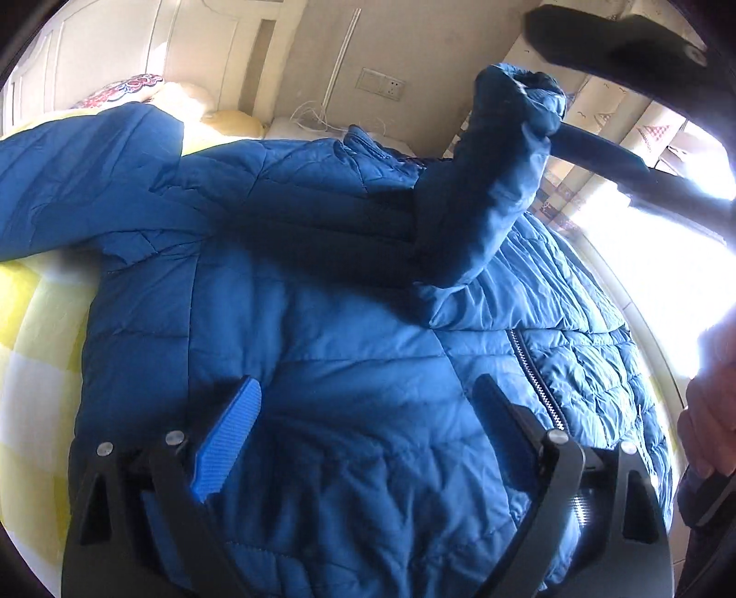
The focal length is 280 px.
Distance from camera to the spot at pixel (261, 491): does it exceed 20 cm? no
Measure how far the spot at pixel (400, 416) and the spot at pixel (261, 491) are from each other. It's about 6.5 cm.
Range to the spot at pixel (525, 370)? That's 15.9 cm.
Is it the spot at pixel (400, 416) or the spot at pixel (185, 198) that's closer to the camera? The spot at pixel (400, 416) is in front.
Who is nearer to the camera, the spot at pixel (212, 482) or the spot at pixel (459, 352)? That's the spot at pixel (212, 482).
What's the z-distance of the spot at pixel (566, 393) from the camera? I'd say 15.2 cm.
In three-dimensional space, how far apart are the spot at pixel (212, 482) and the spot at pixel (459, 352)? 13.5 cm or so.
